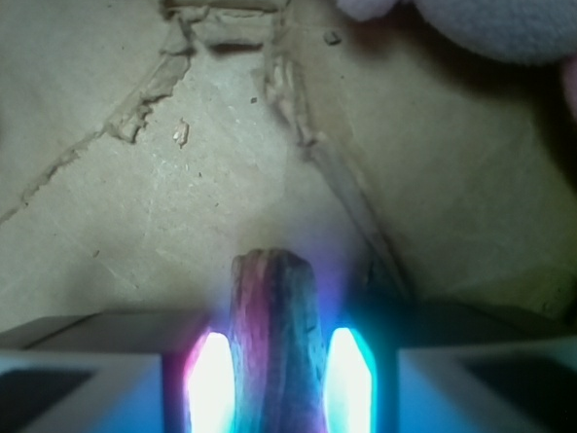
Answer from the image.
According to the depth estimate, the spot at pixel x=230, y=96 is 0.063 meters from the camera.
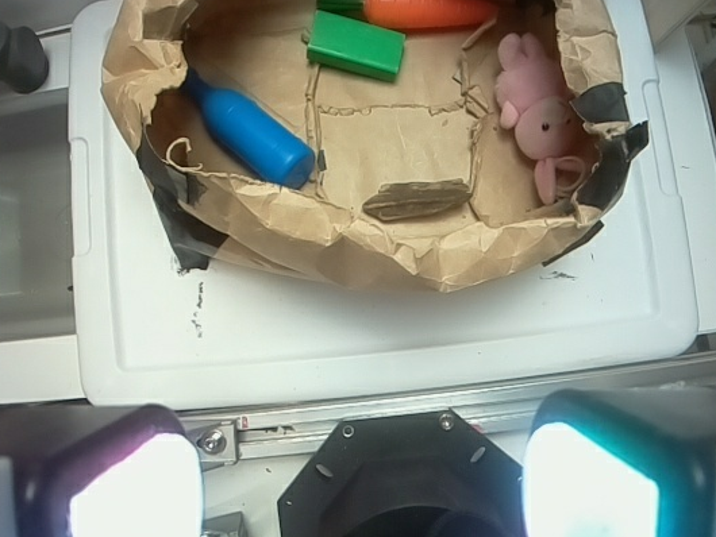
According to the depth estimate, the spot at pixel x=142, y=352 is 0.293 meters from the camera.
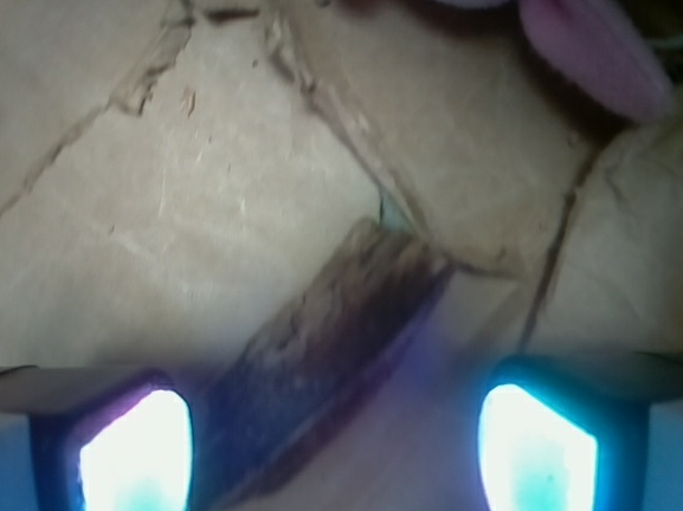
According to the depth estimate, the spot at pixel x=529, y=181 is 0.086 meters from the camera.
